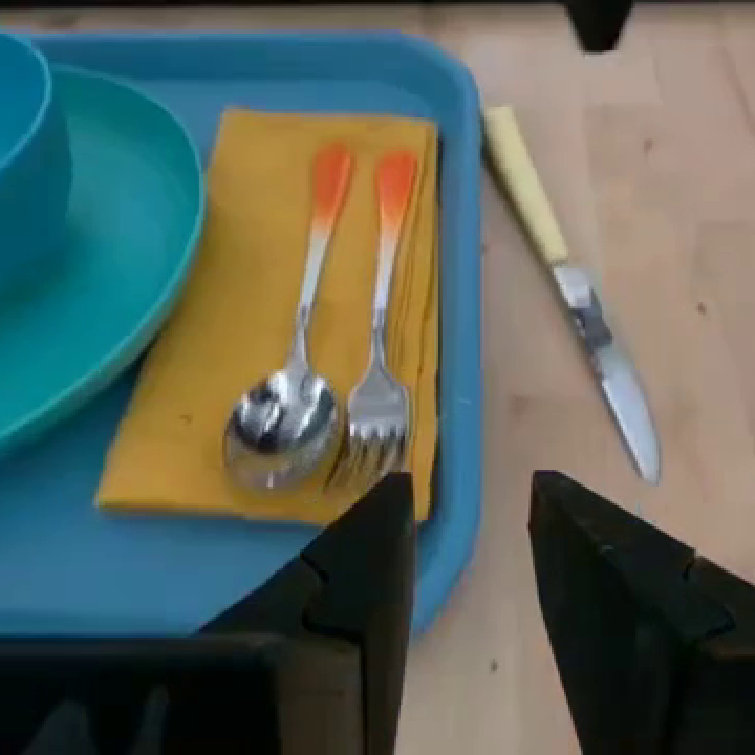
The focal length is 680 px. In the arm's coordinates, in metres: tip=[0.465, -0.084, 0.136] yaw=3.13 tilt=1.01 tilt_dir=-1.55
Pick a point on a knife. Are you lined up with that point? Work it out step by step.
Knife: at (579, 315)
Going straight down, the gripper lands at: (453, 695)
Offset right in the picture ≈ 0.060 m
Offset up in the picture ≈ 0.152 m
Picture right, in the arm's axes = (cos(yaw), sin(yaw)) = (cos(3.13), sin(3.13)) = (-1.000, 0.012)
Picture up, in the arm's axes = (-sin(yaw), cos(yaw)) = (-0.012, -1.000)
Move = offset right × picture right + offset up × picture up = 0.060 × (-1.000, 0.012) + 0.152 × (-0.012, -1.000) = (-0.062, -0.151) m
New position = tip + move = (0.465, -0.084) + (-0.062, -0.151) = (0.403, -0.235) m
Distance to move = √((-0.062)² + (-0.151)²) = 0.163 m
Lined up (within 0.02 m)? 0.163 ≥ 0.02, so no
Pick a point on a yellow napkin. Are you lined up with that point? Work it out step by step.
Yellow napkin: at (202, 357)
Going straight down, the gripper lands at: (453, 695)
Offset right in the picture ≈ -0.099 m
Offset up in the picture ≈ 0.126 m
Picture right, in the arm's axes = (cos(yaw), sin(yaw)) = (cos(3.13), sin(3.13)) = (-1.000, 0.012)
Picture up, in the arm's axes = (-sin(yaw), cos(yaw)) = (-0.012, -1.000)
Move = offset right × picture right + offset up × picture up = -0.099 × (-1.000, 0.012) + 0.126 × (-0.012, -1.000) = (0.097, -0.127) m
New position = tip + move = (0.465, -0.084) + (0.097, -0.127) = (0.562, -0.211) m
Distance to move = √(0.097² + (-0.127)²) = 0.160 m
Lined up (within 0.02 m)? 0.160 ≥ 0.02, so no
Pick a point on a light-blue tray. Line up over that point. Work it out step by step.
Light-blue tray: at (454, 126)
Going straight down, the gripper lands at: (453, 695)
Offset right in the picture ≈ 0.010 m
Offset up in the picture ≈ 0.268 m
Picture right, in the arm's axes = (cos(yaw), sin(yaw)) = (cos(3.13), sin(3.13)) = (-1.000, 0.012)
Picture up, in the arm's axes = (-sin(yaw), cos(yaw)) = (-0.012, -1.000)
Move = offset right × picture right + offset up × picture up = 0.010 × (-1.000, 0.012) + 0.268 × (-0.012, -1.000) = (-0.013, -0.268) m
New position = tip + move = (0.465, -0.084) + (-0.013, -0.268) = (0.452, -0.352) m
Distance to move = √((-0.013)² + (-0.268)²) = 0.268 m
Already lined up (within 0.02 m)? 0.268 ≥ 0.02, so no
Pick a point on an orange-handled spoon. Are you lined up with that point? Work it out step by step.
Orange-handled spoon: at (279, 422)
Going straight down, the gripper lands at: (453, 695)
Offset right in the picture ≈ -0.060 m
Offset up in the picture ≈ 0.084 m
Picture right, in the arm's axes = (cos(yaw), sin(yaw)) = (cos(3.13), sin(3.13)) = (-1.000, 0.012)
Picture up, in the arm's axes = (-sin(yaw), cos(yaw)) = (-0.012, -1.000)
Move = offset right × picture right + offset up × picture up = -0.060 × (-1.000, 0.012) + 0.084 × (-0.012, -1.000) = (0.059, -0.085) m
New position = tip + move = (0.465, -0.084) + (0.059, -0.085) = (0.524, -0.169) m
Distance to move = √(0.059² + (-0.085)²) = 0.103 m
Lined up (within 0.02 m)? 0.103 ≥ 0.02, so no
